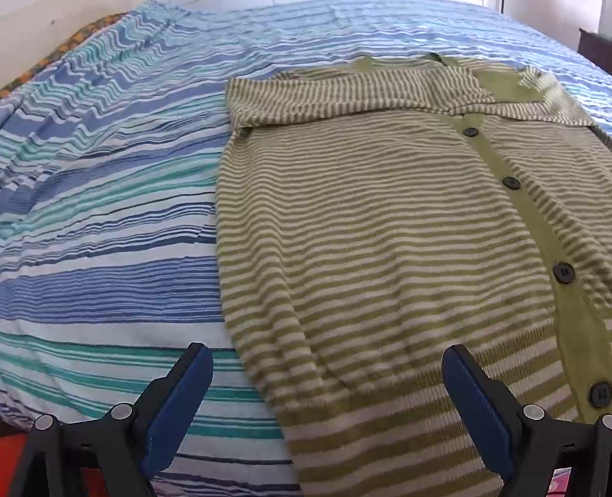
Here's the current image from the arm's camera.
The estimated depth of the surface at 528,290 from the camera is 13.7 centimetres.
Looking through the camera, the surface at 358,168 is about 23.5 centimetres away.
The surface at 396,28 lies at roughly 57.7 centimetres from the camera.
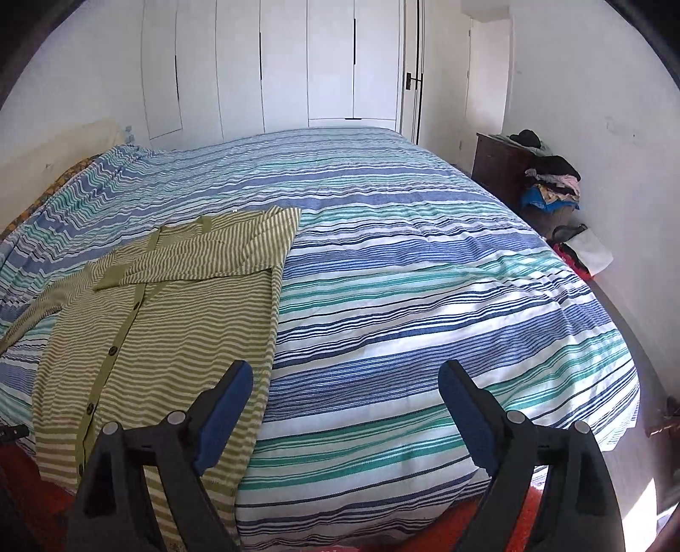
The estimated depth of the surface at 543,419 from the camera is 16.2 centimetres.
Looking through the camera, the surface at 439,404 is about 19.6 centimetres away.
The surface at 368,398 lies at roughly 20.5 centimetres from the camera.
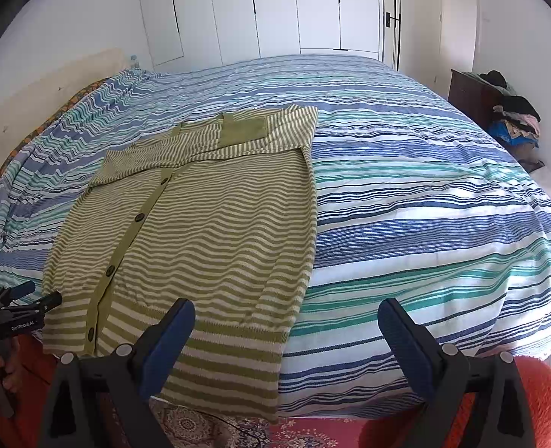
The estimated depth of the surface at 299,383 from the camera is 13.1 centimetres.
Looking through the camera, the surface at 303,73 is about 78.9 centimetres away.
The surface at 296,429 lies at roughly 41.2 centimetres from the camera.
